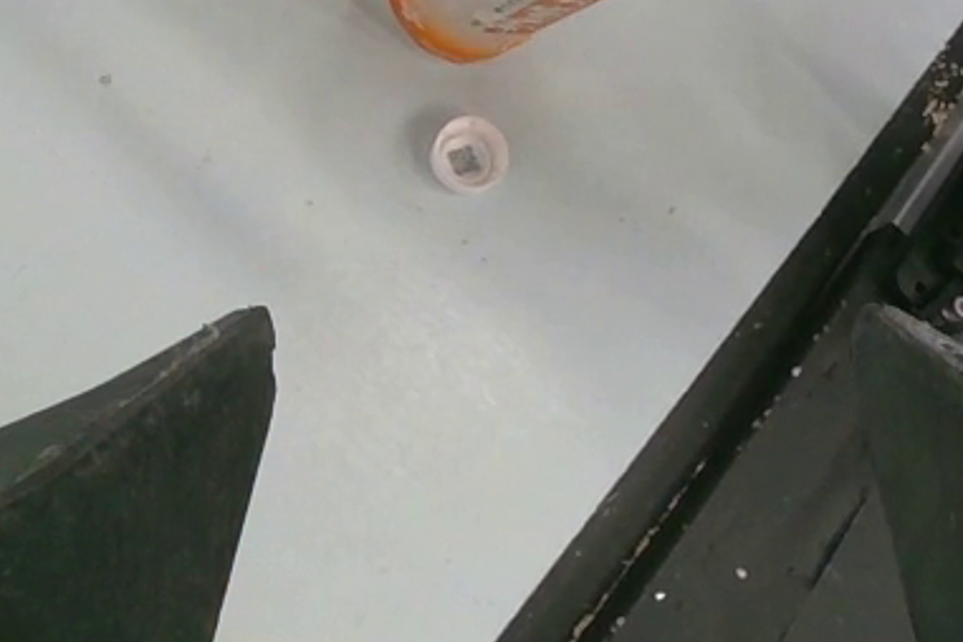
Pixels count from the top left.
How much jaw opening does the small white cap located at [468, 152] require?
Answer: 0.031 m
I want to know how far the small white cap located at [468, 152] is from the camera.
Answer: 0.409 m
